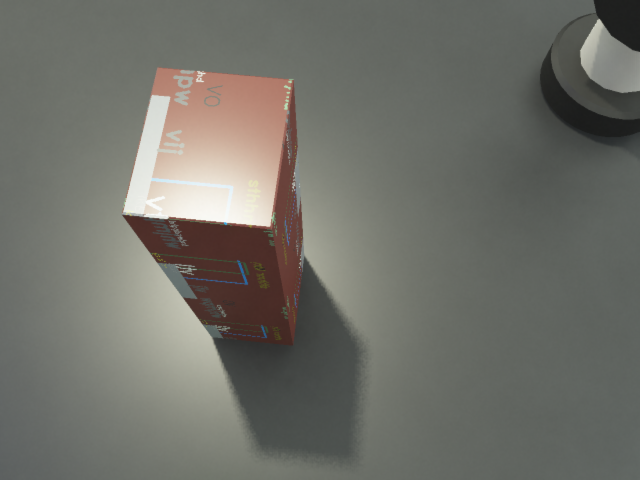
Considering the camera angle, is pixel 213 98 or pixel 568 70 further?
pixel 568 70

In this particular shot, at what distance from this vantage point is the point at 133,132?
51.6 cm

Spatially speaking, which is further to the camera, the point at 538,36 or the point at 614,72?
the point at 538,36

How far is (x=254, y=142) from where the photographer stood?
0.26 metres

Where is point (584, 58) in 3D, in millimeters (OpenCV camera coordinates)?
(212, -146, 494)

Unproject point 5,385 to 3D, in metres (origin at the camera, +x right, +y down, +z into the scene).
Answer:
(-0.225, 0.104, 0.439)

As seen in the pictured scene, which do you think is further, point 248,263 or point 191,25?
point 191,25

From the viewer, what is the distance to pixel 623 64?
46.3 centimetres

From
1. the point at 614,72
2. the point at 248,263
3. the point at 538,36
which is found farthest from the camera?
the point at 538,36

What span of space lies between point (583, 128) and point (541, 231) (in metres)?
0.10

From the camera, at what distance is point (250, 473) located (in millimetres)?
418

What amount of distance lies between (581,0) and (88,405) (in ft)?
1.79

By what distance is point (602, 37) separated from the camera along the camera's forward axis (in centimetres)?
46.5

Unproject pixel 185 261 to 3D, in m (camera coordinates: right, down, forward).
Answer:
(-0.064, 0.010, 0.292)

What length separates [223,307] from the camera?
0.37 metres

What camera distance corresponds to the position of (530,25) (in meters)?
0.56

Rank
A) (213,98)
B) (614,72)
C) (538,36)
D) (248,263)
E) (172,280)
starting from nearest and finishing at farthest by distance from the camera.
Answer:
1. (213,98)
2. (248,263)
3. (172,280)
4. (614,72)
5. (538,36)

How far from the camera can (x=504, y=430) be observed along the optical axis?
1.408ft

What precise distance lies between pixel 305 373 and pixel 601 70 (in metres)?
0.33

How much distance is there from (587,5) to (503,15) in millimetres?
80

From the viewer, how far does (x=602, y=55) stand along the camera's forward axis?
472mm

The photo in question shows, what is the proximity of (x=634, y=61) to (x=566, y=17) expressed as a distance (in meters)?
0.13

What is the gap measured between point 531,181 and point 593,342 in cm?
13.5
